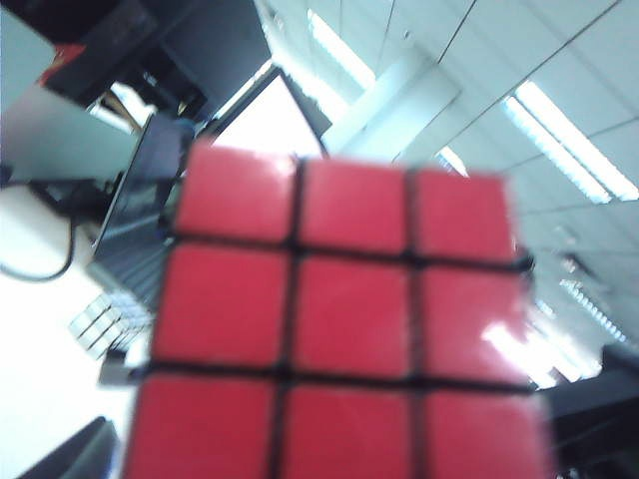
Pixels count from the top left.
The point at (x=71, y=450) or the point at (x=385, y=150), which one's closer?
The point at (x=71, y=450).
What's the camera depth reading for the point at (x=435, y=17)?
11.3 ft.
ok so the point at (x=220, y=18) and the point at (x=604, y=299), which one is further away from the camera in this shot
The point at (x=604, y=299).
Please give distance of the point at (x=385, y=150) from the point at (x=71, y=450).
12.8 ft.
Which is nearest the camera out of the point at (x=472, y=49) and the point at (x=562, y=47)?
The point at (x=562, y=47).
